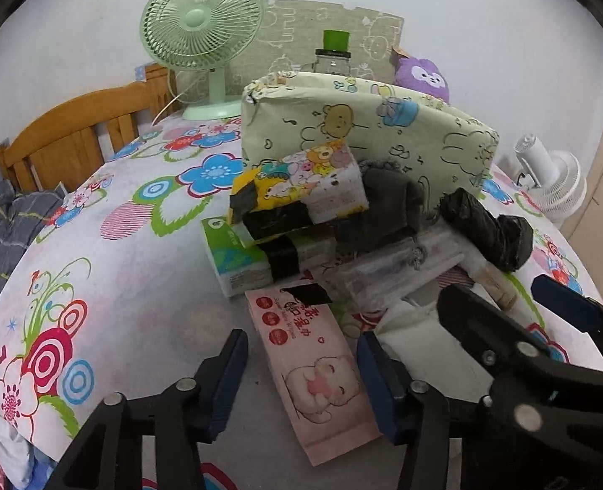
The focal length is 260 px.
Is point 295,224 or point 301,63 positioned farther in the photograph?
point 301,63

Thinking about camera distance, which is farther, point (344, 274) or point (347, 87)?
point (347, 87)

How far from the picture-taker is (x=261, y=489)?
70 millimetres

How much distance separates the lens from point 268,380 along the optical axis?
0.361 feet

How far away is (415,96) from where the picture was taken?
0.854 feet

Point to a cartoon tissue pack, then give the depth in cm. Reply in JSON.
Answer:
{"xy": [306, 185], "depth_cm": 12.7}

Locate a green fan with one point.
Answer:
[201,30]

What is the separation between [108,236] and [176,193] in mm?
80

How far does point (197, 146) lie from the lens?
0.325 m

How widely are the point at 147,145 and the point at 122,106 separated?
35.7cm

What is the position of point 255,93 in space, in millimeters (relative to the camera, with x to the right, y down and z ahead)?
(-29, -96, 141)

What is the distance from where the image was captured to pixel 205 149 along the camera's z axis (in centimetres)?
31.7

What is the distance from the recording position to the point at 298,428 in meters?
0.086

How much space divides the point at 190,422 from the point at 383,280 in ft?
0.365

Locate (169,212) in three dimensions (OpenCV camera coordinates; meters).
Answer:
(-0.116, -0.031, 0.207)

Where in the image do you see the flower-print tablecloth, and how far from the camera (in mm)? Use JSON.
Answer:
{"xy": [88, 236], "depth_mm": 182}

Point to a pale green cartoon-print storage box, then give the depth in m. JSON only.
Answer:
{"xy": [365, 131], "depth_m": 0.160}

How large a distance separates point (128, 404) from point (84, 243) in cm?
19.0

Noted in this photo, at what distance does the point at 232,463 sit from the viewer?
0.256 ft

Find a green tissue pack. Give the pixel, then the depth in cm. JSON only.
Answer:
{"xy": [235, 257], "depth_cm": 13.8}

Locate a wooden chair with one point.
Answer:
(71, 139)

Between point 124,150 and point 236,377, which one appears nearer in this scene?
point 236,377

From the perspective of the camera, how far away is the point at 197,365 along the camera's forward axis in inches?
4.41
